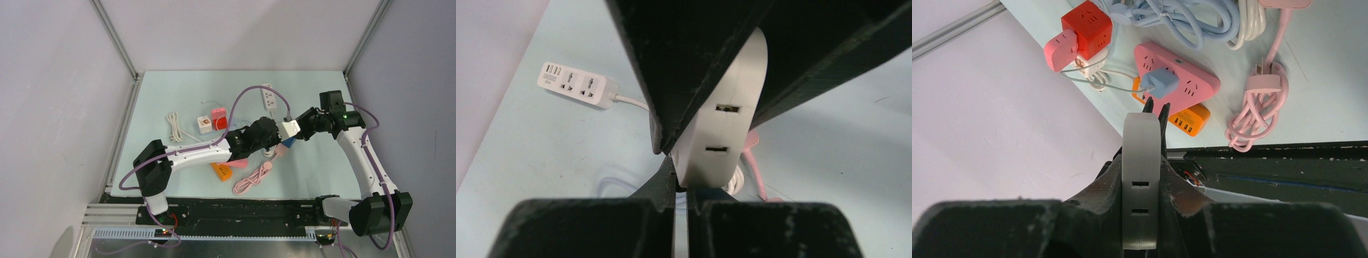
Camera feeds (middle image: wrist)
**Question:** Distance from the end of the fingers to the plug @ 719,135, please. Give it in cm. No need to be exact. Tell me briefly.
**Answer:** About 9 cm.

**Question:** How far off are the gripper fingertips from the white power strip @ 576,84? Give it in cm. No need to be exact. Tell me briefly.
**Answer:** roughly 31 cm

